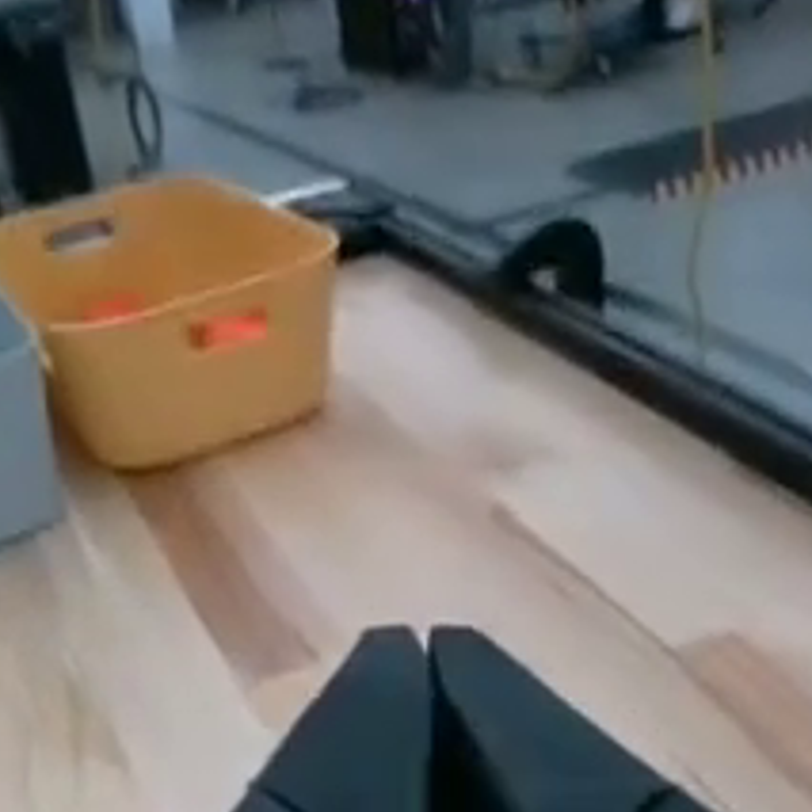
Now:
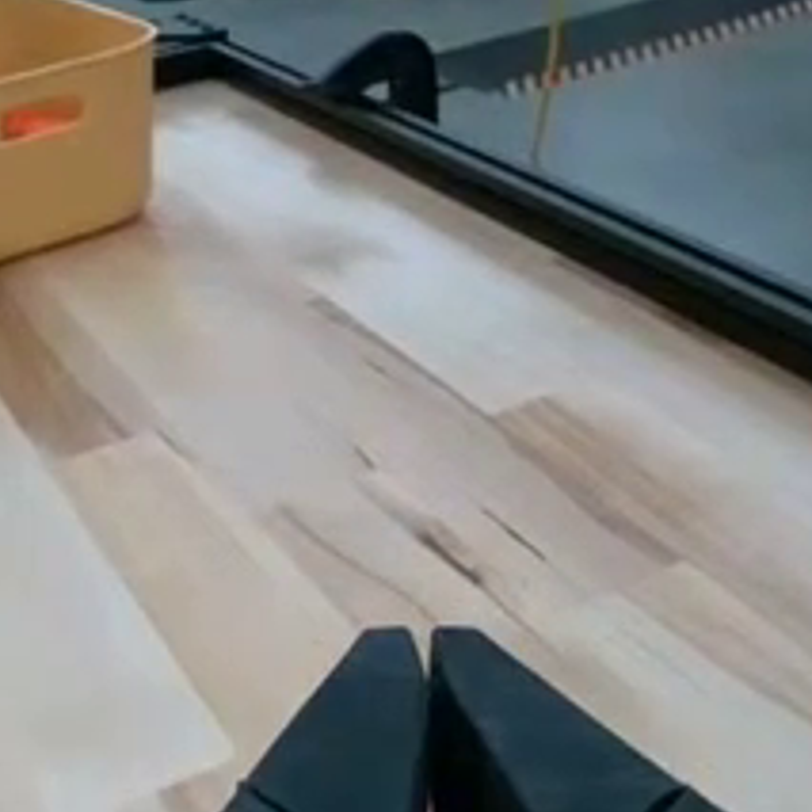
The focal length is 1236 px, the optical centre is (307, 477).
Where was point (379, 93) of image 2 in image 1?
[546, 281]
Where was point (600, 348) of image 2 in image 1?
[779, 572]
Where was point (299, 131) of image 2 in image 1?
[470, 313]
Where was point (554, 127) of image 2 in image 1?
[710, 238]
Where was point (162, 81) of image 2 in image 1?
[332, 256]
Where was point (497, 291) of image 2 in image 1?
[671, 502]
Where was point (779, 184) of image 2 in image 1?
out of view
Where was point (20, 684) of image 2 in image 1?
out of view
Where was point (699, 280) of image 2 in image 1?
out of view
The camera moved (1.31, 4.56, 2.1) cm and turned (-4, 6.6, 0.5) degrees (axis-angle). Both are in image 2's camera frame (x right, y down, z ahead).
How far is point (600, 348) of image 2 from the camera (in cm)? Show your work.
Same point in image 1: (779, 572)
Lens distortion: small
Corrected for the turn = (779, 572) rotated by (4, -6.6, -0.5) degrees = (621, 480)
Parallax in y = 480 − 348 = 132 px
Pixels from centre = 480 − 477 = 3 px
Depth = (focal length × move down − pixels from centre × move ahead) ÷ parallax = (1236 × 4.56 − 3 × 2.1) ÷ 132 = (5636.16 − 6.3) ÷ 132 = 5629.86 ÷ 132 = 42.7 cm
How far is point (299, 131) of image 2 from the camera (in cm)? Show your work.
Same point in image 1: (470, 313)
Lens distortion: small
Corrected for the turn = (470, 313) rotated by (4, -6.6, -0.5) degrees = (326, 225)
Parallax in y = 225 − 131 = 94 px
Pixels from centre = 225 − 477 = -252 px
Depth = (focal length × move down − pixels from centre × move ahead) ÷ parallax = (1236 × 4.56 − (-252) × 2.1) ÷ 94 = (5636.16 − (-529.2)) ÷ 94 = 6165.36 ÷ 94 = 65.6 cm
